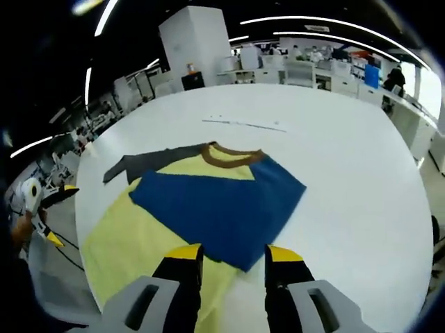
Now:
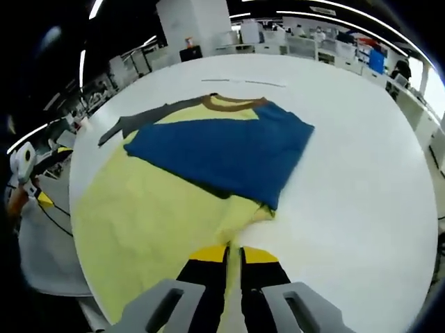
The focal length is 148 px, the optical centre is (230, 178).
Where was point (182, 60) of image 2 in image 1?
[184, 87]
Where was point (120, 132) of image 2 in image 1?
[124, 172]
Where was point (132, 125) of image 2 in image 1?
[135, 167]
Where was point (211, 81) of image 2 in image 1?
[211, 122]
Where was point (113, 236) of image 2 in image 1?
[124, 279]
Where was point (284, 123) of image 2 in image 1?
[278, 183]
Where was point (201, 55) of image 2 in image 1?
[202, 82]
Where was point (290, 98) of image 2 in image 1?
[287, 146]
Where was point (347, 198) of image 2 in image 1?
[329, 258]
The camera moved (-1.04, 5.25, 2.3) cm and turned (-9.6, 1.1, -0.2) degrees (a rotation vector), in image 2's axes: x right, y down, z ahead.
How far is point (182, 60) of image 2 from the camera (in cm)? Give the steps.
Same point in image 1: (184, 87)
Lens distortion: too large to triangulate
Depth: about 190.1 cm
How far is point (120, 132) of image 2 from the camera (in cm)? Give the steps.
Same point in image 1: (124, 172)
Lens distortion: too large to triangulate
Depth: about 32.6 cm
